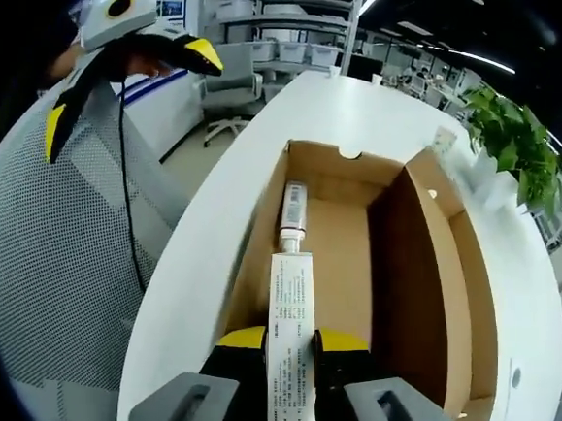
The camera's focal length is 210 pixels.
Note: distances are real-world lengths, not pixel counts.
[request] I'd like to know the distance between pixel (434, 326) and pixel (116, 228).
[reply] 338 mm.
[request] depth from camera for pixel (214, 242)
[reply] 243 mm.
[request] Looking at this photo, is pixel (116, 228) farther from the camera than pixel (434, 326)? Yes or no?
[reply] Yes.
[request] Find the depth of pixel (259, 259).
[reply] 174 mm.
